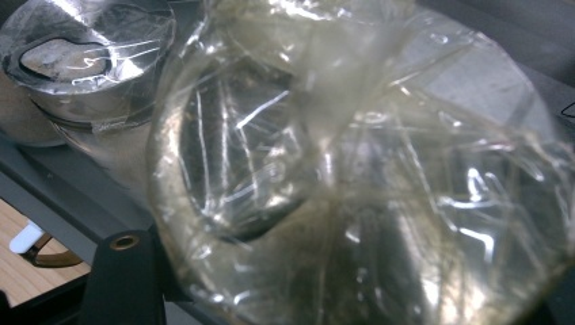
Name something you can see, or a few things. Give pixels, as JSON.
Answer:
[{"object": "wrapped jar", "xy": [353, 176]}]

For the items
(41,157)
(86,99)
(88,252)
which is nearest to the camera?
(86,99)

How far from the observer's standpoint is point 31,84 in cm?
10.4

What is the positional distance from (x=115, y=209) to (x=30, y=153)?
79mm

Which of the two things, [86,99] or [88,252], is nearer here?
[86,99]

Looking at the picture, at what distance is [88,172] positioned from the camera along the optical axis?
0.191m

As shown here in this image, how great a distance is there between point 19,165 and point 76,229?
6.5 centimetres

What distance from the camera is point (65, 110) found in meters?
0.106

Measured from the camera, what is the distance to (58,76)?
105 mm

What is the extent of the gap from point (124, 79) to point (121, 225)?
0.346 ft

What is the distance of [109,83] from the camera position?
0.104 meters

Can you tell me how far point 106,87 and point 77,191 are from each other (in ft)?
0.377

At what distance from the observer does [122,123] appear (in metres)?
0.115

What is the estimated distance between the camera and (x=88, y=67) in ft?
0.349

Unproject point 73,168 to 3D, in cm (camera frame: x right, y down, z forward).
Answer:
(-14.0, 0.4, 19.3)

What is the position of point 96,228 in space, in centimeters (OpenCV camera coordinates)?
(-11.2, 3.9, 17.4)

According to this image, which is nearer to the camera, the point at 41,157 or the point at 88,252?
the point at 88,252

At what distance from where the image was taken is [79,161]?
19.6 cm
